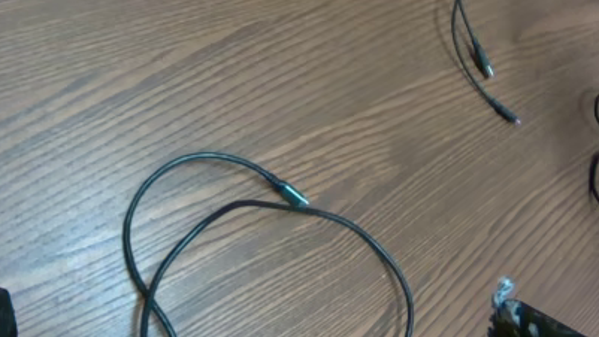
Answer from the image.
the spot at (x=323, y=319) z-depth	395 mm
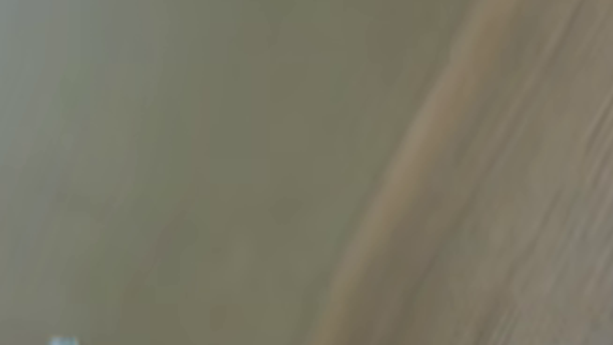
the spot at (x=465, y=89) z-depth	575 mm
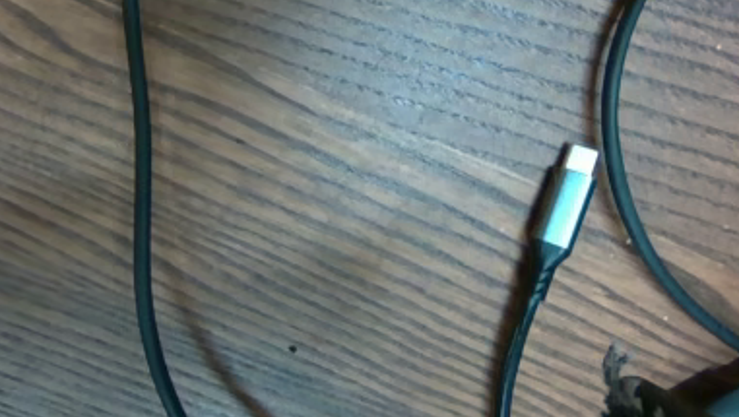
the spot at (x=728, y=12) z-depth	182 mm
